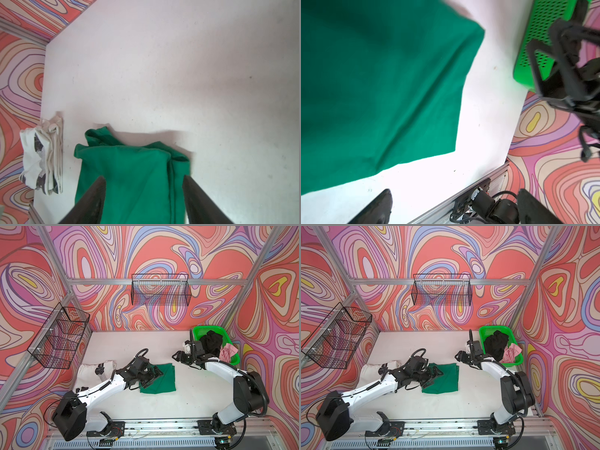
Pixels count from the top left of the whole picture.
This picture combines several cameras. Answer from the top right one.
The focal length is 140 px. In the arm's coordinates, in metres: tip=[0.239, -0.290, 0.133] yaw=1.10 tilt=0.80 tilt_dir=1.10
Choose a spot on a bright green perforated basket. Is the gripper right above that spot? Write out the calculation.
Bright green perforated basket: pixel (544, 24)
Where the gripper would land: (380, 129)
Error right in the picture ≈ 0.397 m
Error up in the picture ≈ 0.133 m
Picture right, in the arm's axes = (cos(yaw), sin(yaw)) = (cos(1.10), sin(1.10)) = (0.454, 0.891)
Picture up, in the arm's axes = (-sin(yaw), cos(yaw)) = (-0.891, 0.454)
Move = error right · picture right + error up · picture up = 0.397 · (0.454, 0.891) + 0.133 · (-0.891, 0.454) = (0.062, 0.414) m
Goal = tip + move = (0.239, -0.290) + (0.062, 0.414) = (0.301, 0.124) m
Length of the move = √(0.062² + 0.414²) = 0.419 m
Lined up (within 0.02 m)? 0.419 ≥ 0.02, so no
